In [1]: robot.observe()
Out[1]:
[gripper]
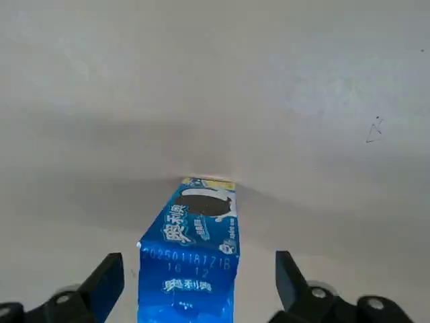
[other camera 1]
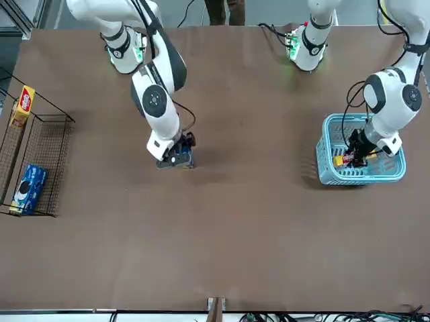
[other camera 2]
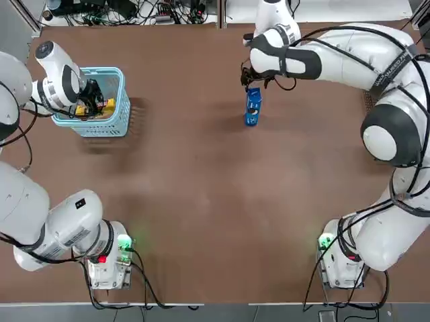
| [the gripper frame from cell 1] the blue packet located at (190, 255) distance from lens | 153mm |
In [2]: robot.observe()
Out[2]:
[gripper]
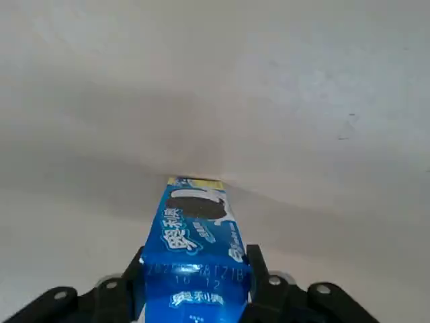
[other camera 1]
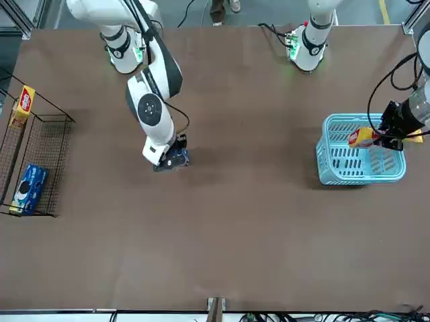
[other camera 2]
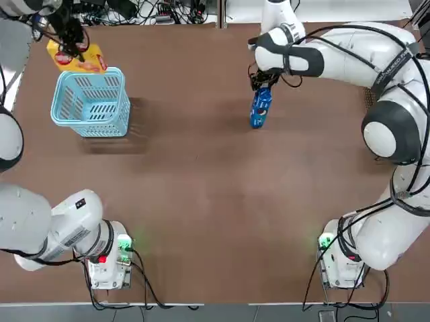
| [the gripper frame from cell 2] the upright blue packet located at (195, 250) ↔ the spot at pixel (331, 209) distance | 234mm |
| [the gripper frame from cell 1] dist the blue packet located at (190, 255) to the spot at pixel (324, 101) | 234mm |
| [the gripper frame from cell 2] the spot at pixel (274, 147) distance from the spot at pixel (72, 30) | 245mm |
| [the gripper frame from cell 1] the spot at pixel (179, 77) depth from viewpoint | 295mm |
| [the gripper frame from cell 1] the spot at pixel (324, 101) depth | 295mm |
